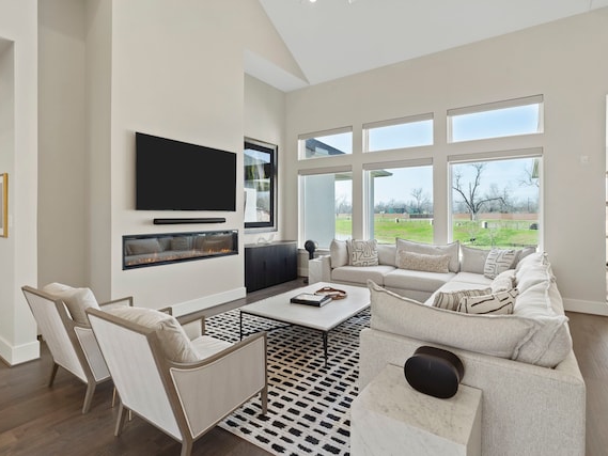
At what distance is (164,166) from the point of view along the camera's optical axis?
394 cm

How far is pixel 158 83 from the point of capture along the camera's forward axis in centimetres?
388

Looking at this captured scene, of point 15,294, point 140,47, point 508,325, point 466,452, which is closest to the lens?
point 466,452

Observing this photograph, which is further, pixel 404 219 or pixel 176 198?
pixel 404 219

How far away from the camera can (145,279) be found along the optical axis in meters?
3.82

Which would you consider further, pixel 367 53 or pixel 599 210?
pixel 367 53

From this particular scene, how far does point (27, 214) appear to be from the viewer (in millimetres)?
2923

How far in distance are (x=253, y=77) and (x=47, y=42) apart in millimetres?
3295

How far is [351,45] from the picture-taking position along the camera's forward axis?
5486 millimetres

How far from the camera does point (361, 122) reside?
19.5 feet

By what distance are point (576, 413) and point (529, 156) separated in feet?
14.5

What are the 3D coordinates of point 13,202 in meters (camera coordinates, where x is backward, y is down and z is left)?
(-2.86, -0.23, 2.58)

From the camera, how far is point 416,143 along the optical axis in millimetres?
5527

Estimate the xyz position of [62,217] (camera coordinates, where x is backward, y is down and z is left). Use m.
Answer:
(-3.61, -0.12, 2.70)

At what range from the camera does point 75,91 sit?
368cm

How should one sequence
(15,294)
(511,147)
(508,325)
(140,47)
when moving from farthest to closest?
(511,147) → (140,47) → (15,294) → (508,325)

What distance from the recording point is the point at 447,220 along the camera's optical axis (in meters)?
5.26

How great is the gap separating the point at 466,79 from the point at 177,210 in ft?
15.4

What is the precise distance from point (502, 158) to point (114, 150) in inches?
204

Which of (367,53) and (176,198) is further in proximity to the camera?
(367,53)

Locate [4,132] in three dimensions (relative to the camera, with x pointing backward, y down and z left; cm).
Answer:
(-295, -87, 274)

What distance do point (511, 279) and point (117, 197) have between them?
13.3 ft

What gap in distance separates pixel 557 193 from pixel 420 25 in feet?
10.3
